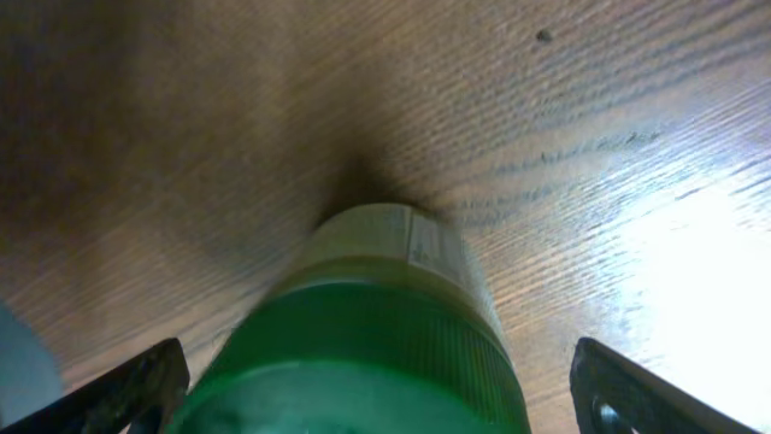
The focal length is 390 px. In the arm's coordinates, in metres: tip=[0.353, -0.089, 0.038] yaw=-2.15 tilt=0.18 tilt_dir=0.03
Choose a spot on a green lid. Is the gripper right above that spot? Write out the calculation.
Green lid: pixel (360, 350)
Going straight down, the gripper lands at: (396, 275)
Error right in the image ~ 0.001 m
Error up in the image ~ 0.026 m (measured in the arm's xy plane; from this camera angle, the point appears below the landing spot)
Image right, in the arm's axes = (cos(yaw), sin(yaw)) = (cos(-2.15), sin(-2.15)) = (-0.547, -0.837)
Image up, in the arm's axes = (-sin(yaw), cos(yaw)) = (0.837, -0.547)
Move = error right * image right + error up * image up = 0.001 * (-0.547, -0.837) + 0.026 * (0.837, -0.547) = (0.021, -0.015) m
Goal = tip + move = (0.353, -0.089) + (0.021, -0.015) = (0.374, -0.104) m
Length of the move = sqrt(0.021**2 + (-0.015)**2) = 0.026 m
Lined up (within 0.02 m)? 0.026 >= 0.02, so no
